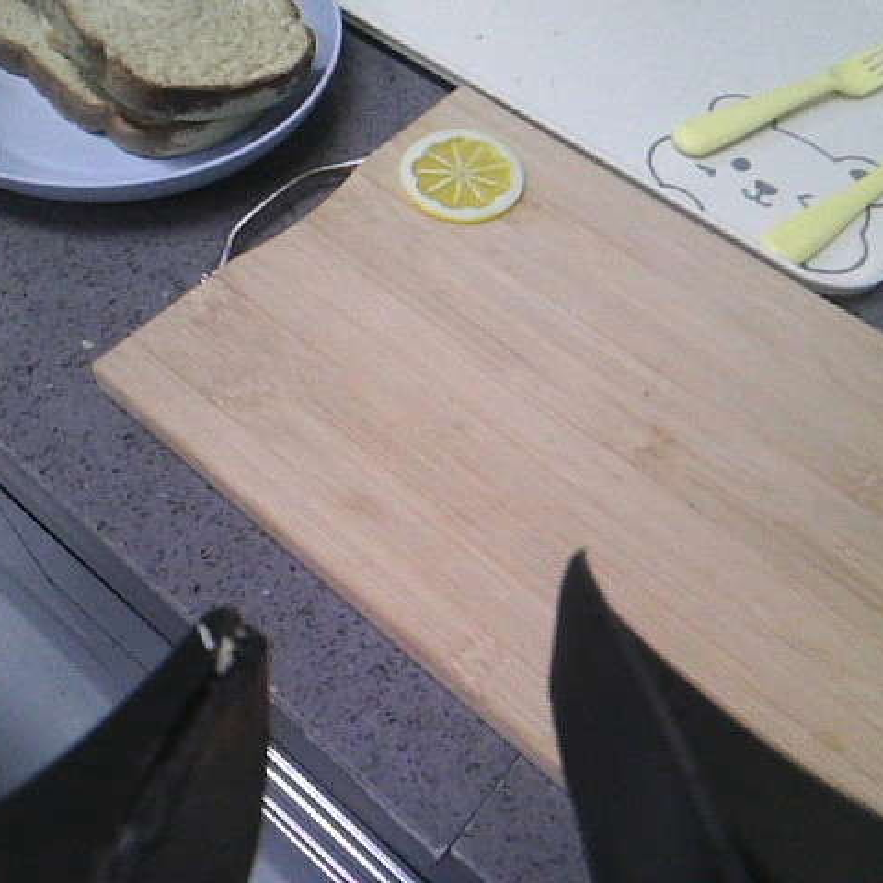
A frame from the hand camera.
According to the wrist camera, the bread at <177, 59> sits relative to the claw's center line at 8 centimetres up.
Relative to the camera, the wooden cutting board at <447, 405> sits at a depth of 36 centimetres.
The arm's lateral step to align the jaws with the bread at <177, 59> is 10 centimetres left.
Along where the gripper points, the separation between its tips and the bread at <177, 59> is 33 centimetres.
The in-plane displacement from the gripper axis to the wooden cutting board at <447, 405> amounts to 2 centimetres right and 5 centimetres down.
